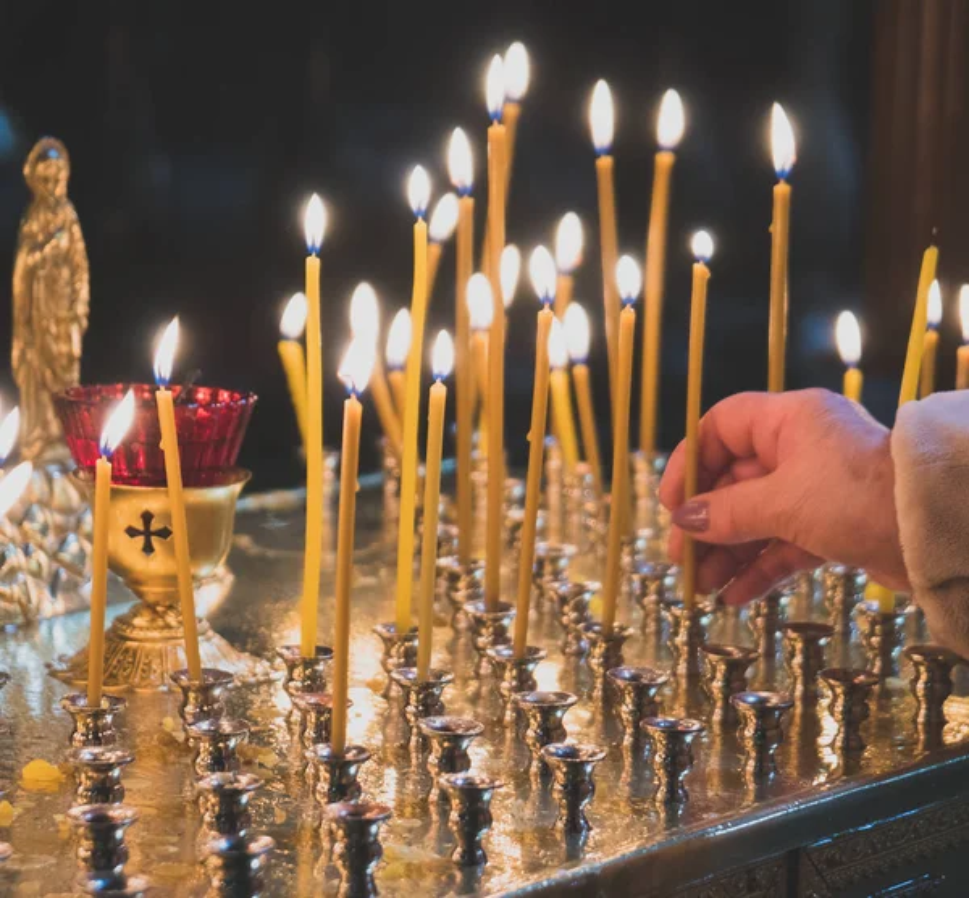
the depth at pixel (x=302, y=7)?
roughly 1841 millimetres
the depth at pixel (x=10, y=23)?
roughly 1597 millimetres
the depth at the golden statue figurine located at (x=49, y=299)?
roughly 1435 millimetres
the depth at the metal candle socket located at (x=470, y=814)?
roughly 1082 millimetres
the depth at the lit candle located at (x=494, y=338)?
roughly 1336 millimetres
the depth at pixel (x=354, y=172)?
roughly 1924 millimetres
